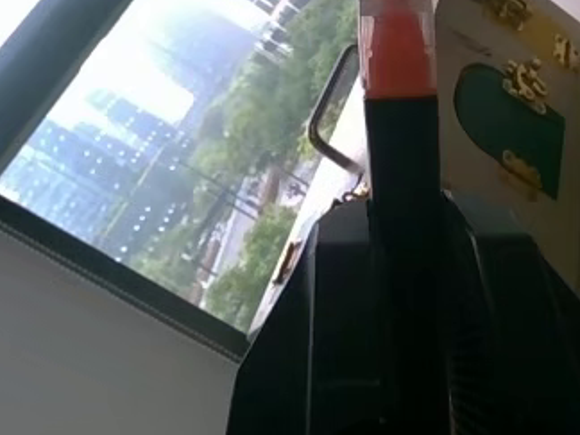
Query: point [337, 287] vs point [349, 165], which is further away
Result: Point [349, 165] is more distant.
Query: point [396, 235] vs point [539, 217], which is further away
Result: Point [539, 217] is more distant.
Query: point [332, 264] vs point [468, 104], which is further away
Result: Point [468, 104] is more distant.
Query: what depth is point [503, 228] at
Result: The camera is 8.2 cm from point [503, 228].
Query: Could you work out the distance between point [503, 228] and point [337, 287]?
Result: Around 2.2 cm.
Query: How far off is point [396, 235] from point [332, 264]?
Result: It comes to 1.1 cm.
